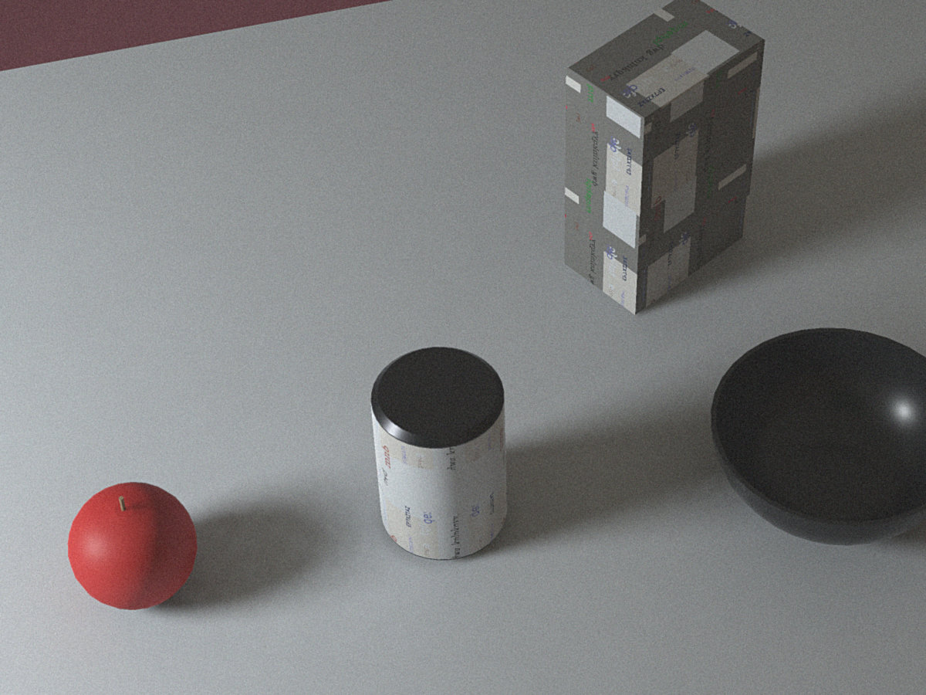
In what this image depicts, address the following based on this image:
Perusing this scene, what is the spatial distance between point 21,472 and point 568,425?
0.33m

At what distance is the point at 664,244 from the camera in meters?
1.30

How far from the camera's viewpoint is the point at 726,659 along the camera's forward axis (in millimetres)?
1142

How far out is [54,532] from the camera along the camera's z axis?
3.989 feet

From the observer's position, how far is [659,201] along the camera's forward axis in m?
1.26

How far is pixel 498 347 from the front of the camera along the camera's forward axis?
1305 millimetres

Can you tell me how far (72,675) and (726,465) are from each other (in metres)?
0.39

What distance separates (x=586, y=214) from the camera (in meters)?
1.30

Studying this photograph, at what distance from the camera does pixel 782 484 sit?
1.22 metres

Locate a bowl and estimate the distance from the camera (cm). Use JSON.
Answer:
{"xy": [826, 434], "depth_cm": 124.3}

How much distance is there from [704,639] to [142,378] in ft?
1.29

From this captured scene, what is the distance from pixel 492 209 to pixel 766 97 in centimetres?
22.3

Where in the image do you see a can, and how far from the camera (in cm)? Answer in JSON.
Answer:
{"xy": [441, 452], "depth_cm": 111.6}

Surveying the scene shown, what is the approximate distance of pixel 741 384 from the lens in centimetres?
122.4

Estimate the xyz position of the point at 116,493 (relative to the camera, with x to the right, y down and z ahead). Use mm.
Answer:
(-194, 81, 1152)

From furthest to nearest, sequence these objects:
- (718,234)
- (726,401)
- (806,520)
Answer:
(718,234) → (726,401) → (806,520)

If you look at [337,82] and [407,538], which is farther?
[337,82]

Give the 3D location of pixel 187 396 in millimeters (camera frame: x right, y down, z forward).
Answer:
(-172, 31, 1285)

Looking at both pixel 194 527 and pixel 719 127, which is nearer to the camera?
pixel 194 527
